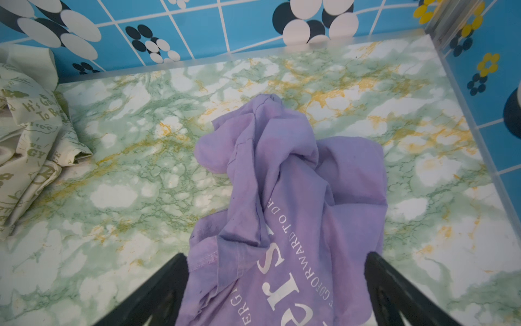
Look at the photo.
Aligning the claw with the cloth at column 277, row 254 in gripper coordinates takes 0.5 cm right and 8.8 cm down.
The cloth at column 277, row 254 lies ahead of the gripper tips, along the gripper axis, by 7.1 cm.
